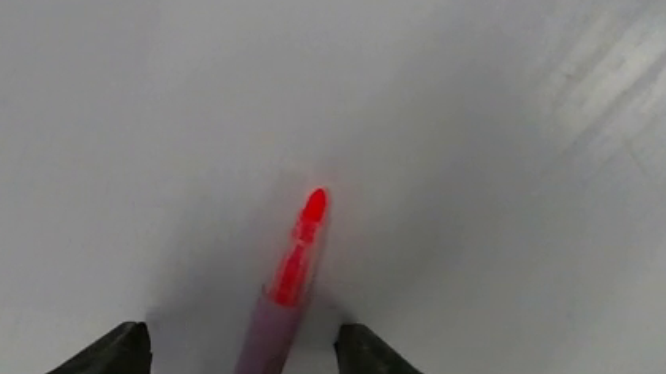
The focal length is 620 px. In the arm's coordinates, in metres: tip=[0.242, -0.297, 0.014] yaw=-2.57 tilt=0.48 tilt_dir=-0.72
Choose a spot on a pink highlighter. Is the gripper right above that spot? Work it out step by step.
Pink highlighter: pixel (281, 305)
Going straight down, the gripper lands at: (242, 333)
Gap right in the picture ~ 0.009 m
Gap up in the picture ~ 0.008 m
Picture right, in the arm's axes = (cos(yaw), sin(yaw)) = (cos(-2.57), sin(-2.57)) = (-0.841, -0.541)
Picture up, in the arm's axes = (-sin(yaw), cos(yaw)) = (0.541, -0.841)
Move = gap right * picture right + gap up * picture up = 0.009 * (-0.841, -0.541) + 0.008 * (0.541, -0.841) = (-0.003, -0.012) m
New position = tip + move = (0.242, -0.297) + (-0.003, -0.012) = (0.239, -0.309) m
Distance to move = sqrt((-0.003)**2 + (-0.012)**2) = 0.012 m
Lined up (within 0.02 m)? 0.012 < 0.02, so yes
